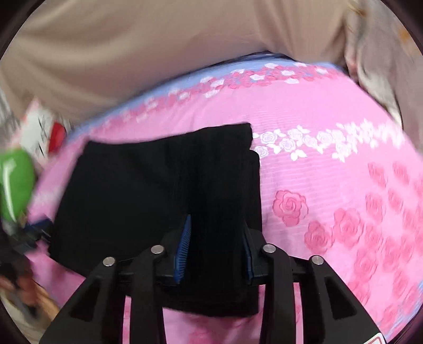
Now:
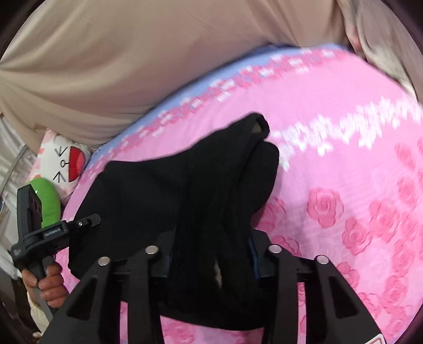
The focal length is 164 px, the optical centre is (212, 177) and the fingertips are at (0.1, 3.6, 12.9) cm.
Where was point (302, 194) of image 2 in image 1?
[270, 192]
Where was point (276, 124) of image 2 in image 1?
[256, 127]
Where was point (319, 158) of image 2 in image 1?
[291, 162]
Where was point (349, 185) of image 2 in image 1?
[316, 191]
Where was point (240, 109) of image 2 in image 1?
[224, 109]
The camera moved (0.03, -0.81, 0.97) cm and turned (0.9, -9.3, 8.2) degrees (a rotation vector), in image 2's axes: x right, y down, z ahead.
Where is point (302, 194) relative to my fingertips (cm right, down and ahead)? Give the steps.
In image 1: (270, 192)
Lens distortion: too large to triangulate
Depth by eye ≈ 13.8 cm
Right of the camera ≈ 8.5 cm
Down from the camera ≈ 1.5 cm
From the fingertips = (right, down, depth) - fingertips = (8.5, 1.5, 13.8) - (0.1, 3.6, 12.9) = (8.4, -2.1, 0.9) cm
Between the fingers? no
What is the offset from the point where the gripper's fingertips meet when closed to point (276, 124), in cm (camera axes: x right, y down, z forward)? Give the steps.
In image 1: (256, 127)
Lens distortion: small
Corrected for the turn = (256, 127) rotated by (-0.9, 9.3, -8.2) degrees = (278, 119)
Shift in y = 119 - 124 = -5 px, too small to triangulate
Depth by eye ≈ 20.6 cm
Right of the camera ≈ 8.9 cm
Down from the camera ≈ -7.4 cm
From the fingertips = (right, down, depth) - fingertips = (8.9, -7.4, 20.6) - (0.1, 3.6, 12.9) = (8.8, -11.0, 7.7) cm
Between the fingers? no
